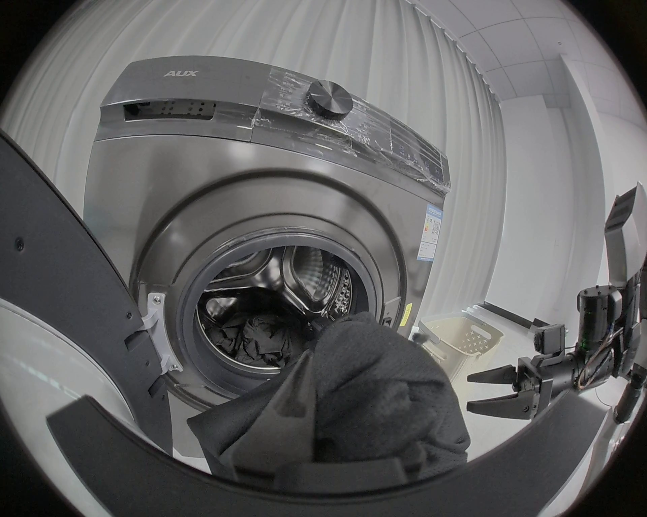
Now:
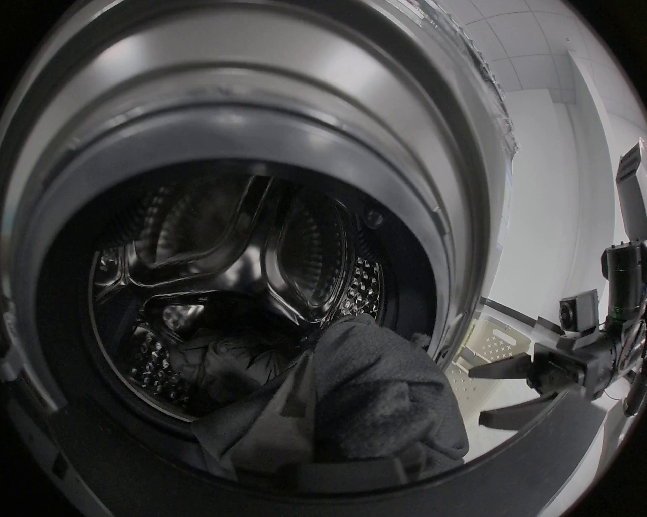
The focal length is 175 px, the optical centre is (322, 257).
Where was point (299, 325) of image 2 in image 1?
[305, 314]
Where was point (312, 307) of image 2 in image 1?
[314, 301]
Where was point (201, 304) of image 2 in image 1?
[236, 297]
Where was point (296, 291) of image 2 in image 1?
[304, 289]
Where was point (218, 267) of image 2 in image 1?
[250, 271]
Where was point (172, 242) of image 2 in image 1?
hidden
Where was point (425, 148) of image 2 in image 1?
[354, 224]
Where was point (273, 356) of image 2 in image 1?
[286, 332]
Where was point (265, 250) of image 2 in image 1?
[282, 260]
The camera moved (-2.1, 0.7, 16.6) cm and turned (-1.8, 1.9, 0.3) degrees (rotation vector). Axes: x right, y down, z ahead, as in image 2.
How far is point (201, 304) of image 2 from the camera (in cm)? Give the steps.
Match in image 1: (236, 297)
Lens distortion: too large to triangulate
Depth by eye ≈ 31.1 cm
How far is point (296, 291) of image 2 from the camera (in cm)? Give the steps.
Match in image 1: (304, 289)
Lens distortion: small
Corrected for the turn = (304, 289) rotated by (1.8, -1.9, -0.3) degrees = (298, 284)
Shift in y = 284 − 291 = -7 px, too small to triangulate
Depth by eye ≈ 41.5 cm
